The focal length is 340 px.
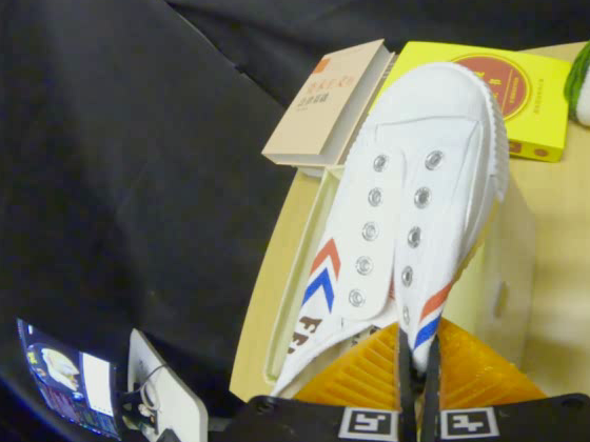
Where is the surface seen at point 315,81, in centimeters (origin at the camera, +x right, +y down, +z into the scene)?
(2.3, -28.9, 57.9)

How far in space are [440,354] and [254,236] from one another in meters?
0.987

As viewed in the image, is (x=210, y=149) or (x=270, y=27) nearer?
(x=270, y=27)

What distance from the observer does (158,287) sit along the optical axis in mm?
931

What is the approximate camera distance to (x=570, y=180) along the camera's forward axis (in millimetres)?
294

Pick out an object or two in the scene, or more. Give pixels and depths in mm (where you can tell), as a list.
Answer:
- held white shoe [401,226]
- tan book [328,100]: 512 mm

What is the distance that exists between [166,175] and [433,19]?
79.0 centimetres

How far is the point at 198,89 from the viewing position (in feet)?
2.882

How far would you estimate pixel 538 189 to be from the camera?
0.321 m

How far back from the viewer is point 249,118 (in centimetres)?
98.5

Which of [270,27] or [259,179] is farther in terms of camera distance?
[259,179]

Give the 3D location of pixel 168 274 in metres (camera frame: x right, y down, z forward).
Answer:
(-0.391, 0.186, 0.946)

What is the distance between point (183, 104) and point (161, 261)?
494mm

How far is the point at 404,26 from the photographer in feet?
1.788

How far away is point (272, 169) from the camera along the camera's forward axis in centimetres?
106.1

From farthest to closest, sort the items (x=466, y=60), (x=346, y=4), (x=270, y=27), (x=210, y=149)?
(x=210, y=149)
(x=270, y=27)
(x=346, y=4)
(x=466, y=60)

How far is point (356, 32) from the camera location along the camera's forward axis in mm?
614

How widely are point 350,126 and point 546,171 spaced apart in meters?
0.289
